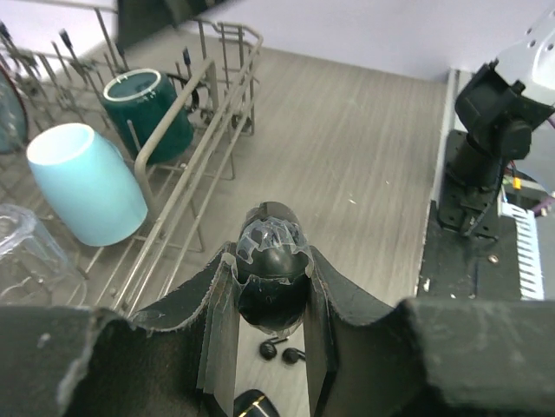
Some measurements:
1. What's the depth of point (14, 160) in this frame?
roughly 473 millimetres
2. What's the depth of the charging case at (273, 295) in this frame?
roughly 113 millimetres
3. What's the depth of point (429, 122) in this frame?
roughly 557 millimetres
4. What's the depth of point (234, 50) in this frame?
roughly 702 millimetres
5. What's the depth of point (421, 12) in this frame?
roughly 603 millimetres
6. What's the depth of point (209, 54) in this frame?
roughly 691 millimetres
